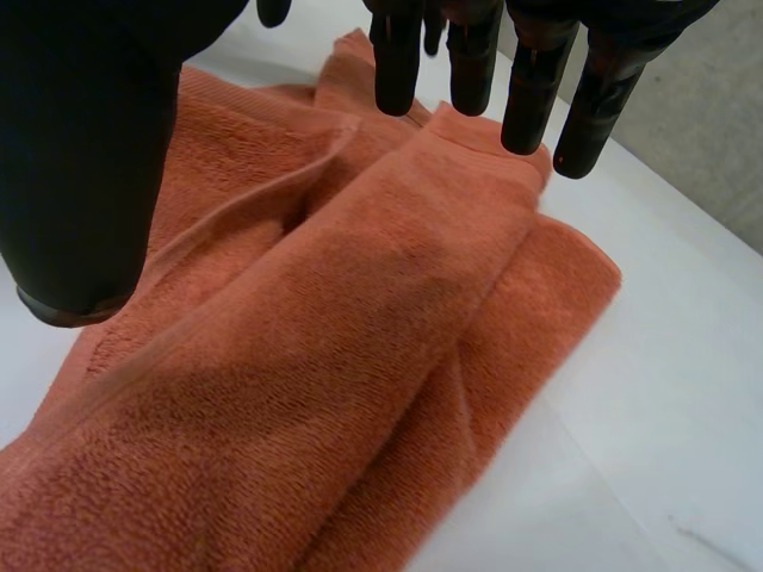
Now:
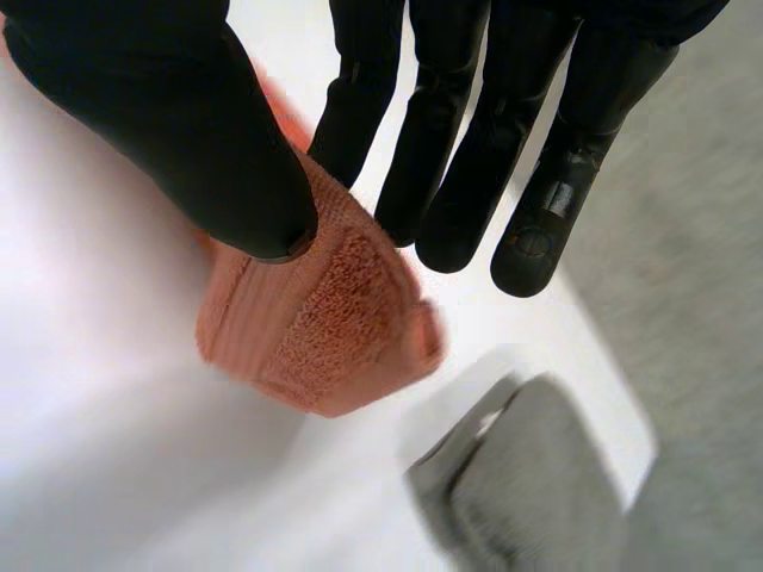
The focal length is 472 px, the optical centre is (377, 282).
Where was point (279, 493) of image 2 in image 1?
out of view
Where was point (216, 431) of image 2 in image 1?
out of view
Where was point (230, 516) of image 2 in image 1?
out of view
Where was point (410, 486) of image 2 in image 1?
out of view
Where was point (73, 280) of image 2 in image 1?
out of view
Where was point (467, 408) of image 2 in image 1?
out of view
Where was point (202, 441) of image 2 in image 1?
out of view
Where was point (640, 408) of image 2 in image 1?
out of view
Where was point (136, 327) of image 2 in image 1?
out of view
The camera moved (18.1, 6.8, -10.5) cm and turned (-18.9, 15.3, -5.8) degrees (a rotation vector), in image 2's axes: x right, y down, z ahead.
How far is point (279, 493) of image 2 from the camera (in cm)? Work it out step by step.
Same point in image 1: out of view, so can't triangulate
Depth by eye ≈ 31.8 cm
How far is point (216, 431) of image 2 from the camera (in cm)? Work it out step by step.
Same point in image 1: out of view, so can't triangulate
Depth by eye ≈ 31.1 cm
